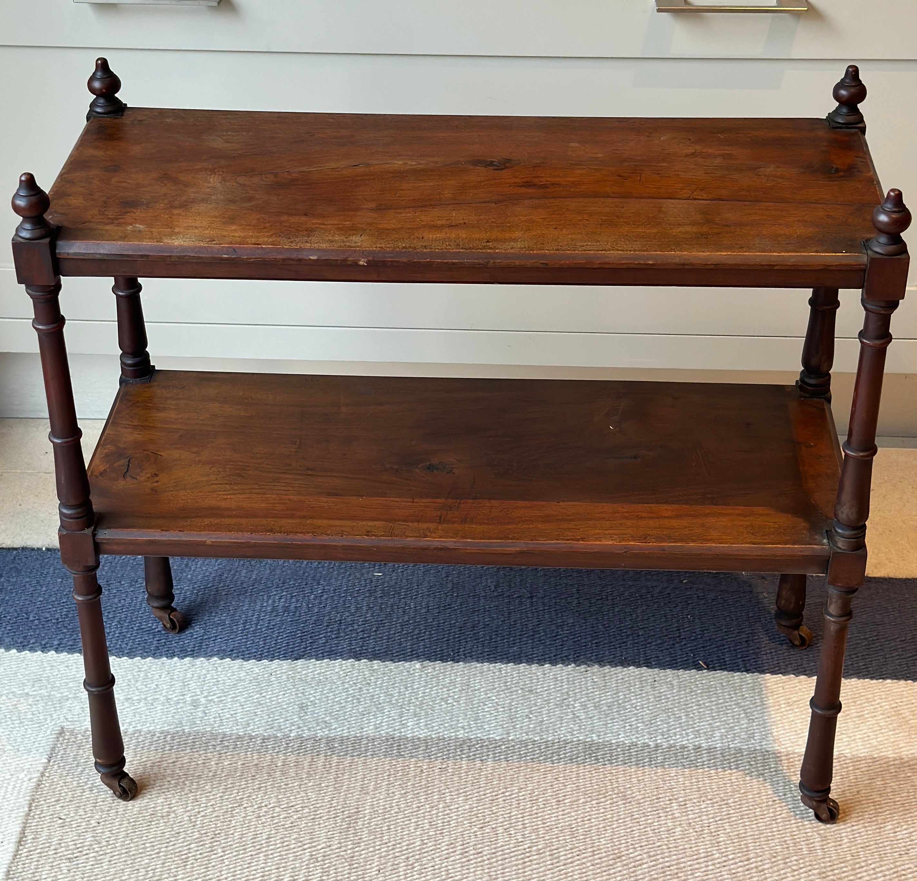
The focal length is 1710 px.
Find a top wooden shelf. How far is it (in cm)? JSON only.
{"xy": [465, 197], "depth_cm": 180.3}
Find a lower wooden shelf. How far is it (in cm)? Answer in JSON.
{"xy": [469, 469], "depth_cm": 199.2}
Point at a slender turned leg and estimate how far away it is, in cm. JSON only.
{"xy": [854, 497], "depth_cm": 181.3}
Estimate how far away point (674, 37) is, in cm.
221.4
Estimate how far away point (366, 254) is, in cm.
169.9
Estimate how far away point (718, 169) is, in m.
1.861
